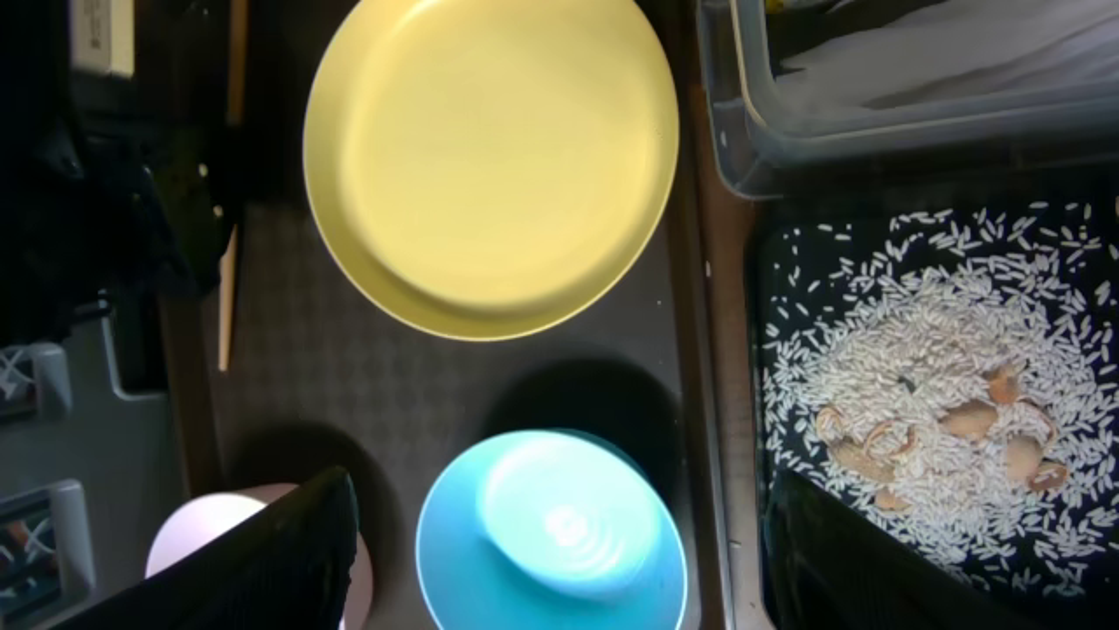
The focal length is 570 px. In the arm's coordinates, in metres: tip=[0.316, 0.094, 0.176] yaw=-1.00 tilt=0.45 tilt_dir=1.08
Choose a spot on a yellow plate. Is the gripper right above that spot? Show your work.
Yellow plate: pixel (492, 132)
Where the gripper would land: (644, 372)
Gap right in the image ~ -0.076 m
Gap up in the image ~ 0.117 m
Image right, in the arm's axes = (cos(yaw), sin(yaw)) = (cos(-1.00), sin(-1.00)) = (0.540, -0.841)
Image up, in the arm's axes = (-sin(yaw), cos(yaw)) = (0.841, 0.540)
Move = gap right * image right + gap up * image up = -0.076 * (0.540, -0.841) + 0.117 * (0.841, 0.540) = (0.057, 0.127) m
New position = tip + move = (0.316, 0.094) + (0.057, 0.127) = (0.373, 0.221) m
Distance to move = sqrt(0.057**2 + 0.127**2) = 0.139 m
Lined up (within 0.02 m)? 0.139 >= 0.02, so no
